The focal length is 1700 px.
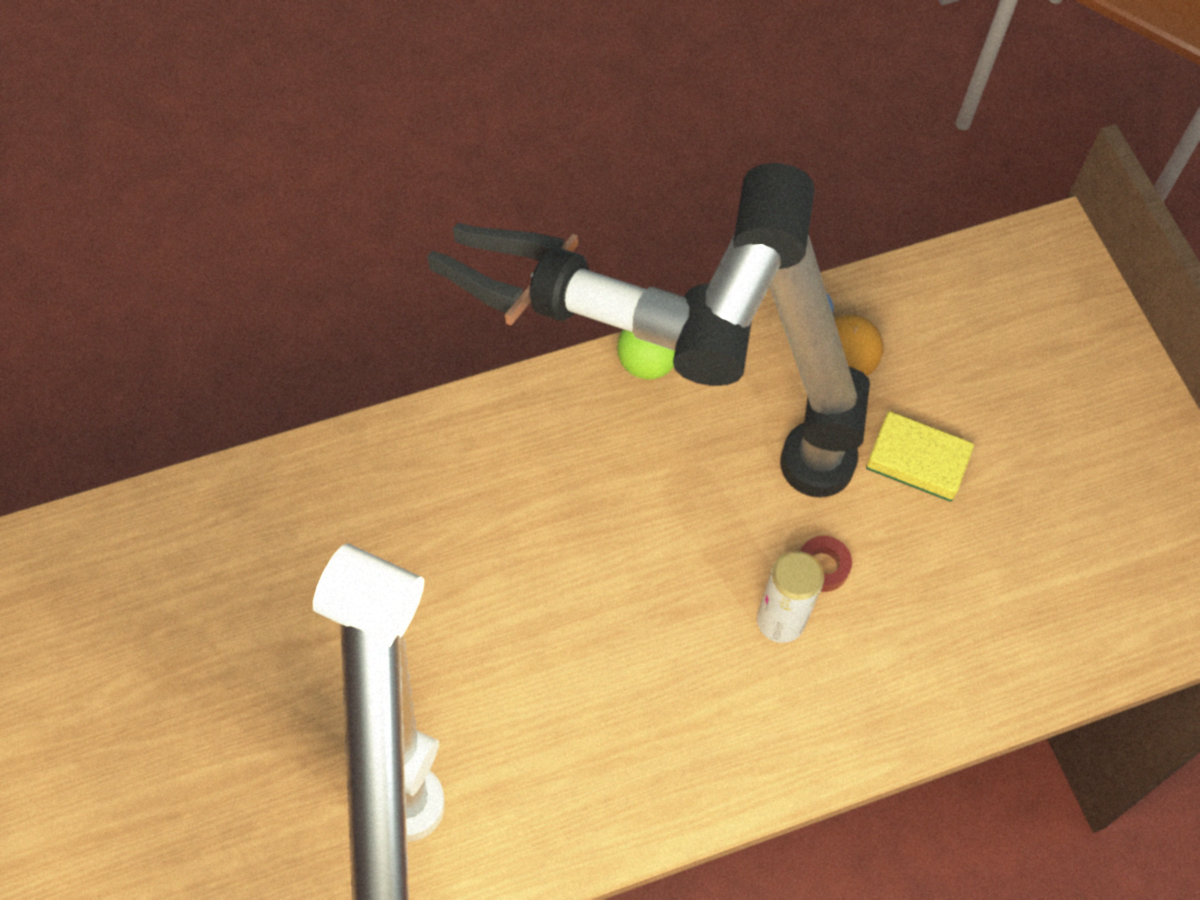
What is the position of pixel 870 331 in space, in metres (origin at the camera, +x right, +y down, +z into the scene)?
(0.305, -0.134, 1.915)

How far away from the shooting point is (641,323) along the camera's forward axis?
153.1 centimetres

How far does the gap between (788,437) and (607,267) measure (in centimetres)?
121.4

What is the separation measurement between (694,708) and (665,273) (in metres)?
1.394

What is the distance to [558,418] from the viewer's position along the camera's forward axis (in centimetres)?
192.6

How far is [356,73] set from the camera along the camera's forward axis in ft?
10.553

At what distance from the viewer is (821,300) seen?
1.593 m

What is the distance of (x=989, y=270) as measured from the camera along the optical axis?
2037 mm

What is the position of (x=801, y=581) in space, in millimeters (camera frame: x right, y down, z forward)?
(202, 132, 1704)

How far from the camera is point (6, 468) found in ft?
9.273

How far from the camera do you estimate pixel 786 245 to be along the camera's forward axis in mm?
1477

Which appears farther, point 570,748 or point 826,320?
point 570,748

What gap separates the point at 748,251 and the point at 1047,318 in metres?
0.659

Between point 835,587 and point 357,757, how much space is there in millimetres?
745

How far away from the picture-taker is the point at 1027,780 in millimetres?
2657

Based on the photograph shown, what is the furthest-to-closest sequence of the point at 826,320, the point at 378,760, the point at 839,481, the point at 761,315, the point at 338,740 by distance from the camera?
the point at 761,315
the point at 839,481
the point at 338,740
the point at 826,320
the point at 378,760
